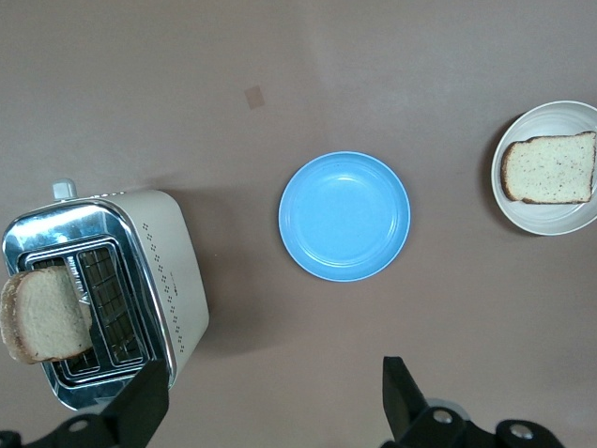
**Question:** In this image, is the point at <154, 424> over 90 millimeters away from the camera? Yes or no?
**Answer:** Yes.

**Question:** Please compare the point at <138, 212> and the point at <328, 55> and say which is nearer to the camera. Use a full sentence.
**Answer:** The nearer to the camera, of the point at <138, 212> and the point at <328, 55>, is the point at <138, 212>.

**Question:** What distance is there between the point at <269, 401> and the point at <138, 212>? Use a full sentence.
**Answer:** The Euclidean distance from the point at <269, 401> to the point at <138, 212> measures 401 millimeters.

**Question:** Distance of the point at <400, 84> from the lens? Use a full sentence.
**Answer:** Looking through the camera, the point at <400, 84> is about 544 millimeters away.

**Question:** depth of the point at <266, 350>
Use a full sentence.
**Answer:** Along the camera's viewing axis, the point at <266, 350> is 610 millimeters out.

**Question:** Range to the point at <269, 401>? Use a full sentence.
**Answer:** The point at <269, 401> is at a depth of 625 millimeters.

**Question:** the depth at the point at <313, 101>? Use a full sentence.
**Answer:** The point at <313, 101> has a depth from the camera of 548 millimeters.

